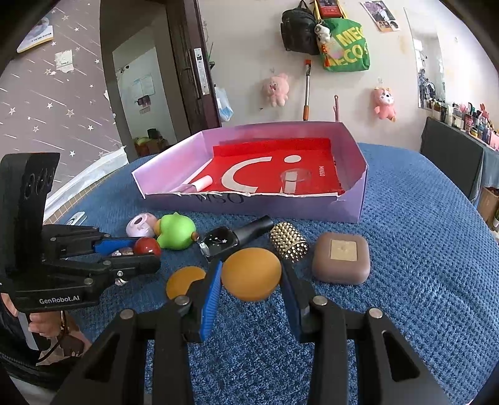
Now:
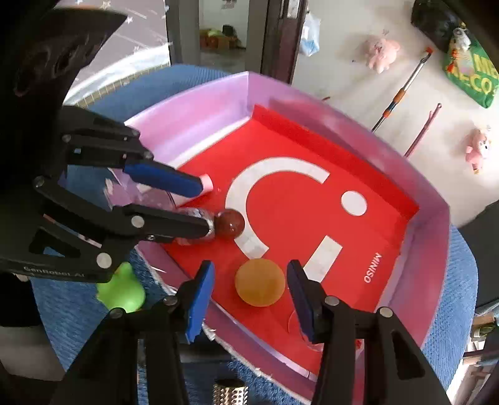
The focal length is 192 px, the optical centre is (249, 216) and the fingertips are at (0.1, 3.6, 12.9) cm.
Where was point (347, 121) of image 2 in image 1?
[268, 125]
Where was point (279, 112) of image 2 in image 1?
[228, 144]
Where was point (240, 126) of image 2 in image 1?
[209, 162]
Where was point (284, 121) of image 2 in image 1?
[233, 146]
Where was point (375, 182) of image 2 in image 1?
[299, 145]
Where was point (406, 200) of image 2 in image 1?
[321, 141]
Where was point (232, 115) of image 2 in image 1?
[201, 162]
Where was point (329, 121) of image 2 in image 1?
[258, 133]
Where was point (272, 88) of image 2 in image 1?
[219, 133]
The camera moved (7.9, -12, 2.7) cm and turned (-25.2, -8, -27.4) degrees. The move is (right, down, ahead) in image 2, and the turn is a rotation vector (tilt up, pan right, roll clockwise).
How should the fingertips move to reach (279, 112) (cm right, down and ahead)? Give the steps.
In image 1: (228, 144)
Lens distortion: too large to triangulate
Depth by eye ≈ 26.8 cm
Right of the camera ≈ 4.7 cm
Down from the camera ≈ -16.3 cm
Offset = (right, down, depth) − fingertips = (4.7, -16.3, 26.8) − (0.1, 3.6, 12.9) = (4.6, -19.9, 13.9) cm
Between the fingers? no
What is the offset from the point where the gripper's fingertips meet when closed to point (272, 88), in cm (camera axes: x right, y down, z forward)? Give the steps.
In image 1: (219, 133)
Lens distortion: too large to triangulate
Depth by eye ≈ 24.7 cm
Right of the camera ≈ 3.4 cm
Down from the camera ≈ -19.8 cm
Offset = (right, down, depth) − fingertips = (3.4, -19.8, 24.7) − (0.1, 3.6, 12.9) = (3.3, -23.4, 11.8) cm
Between the fingers? no
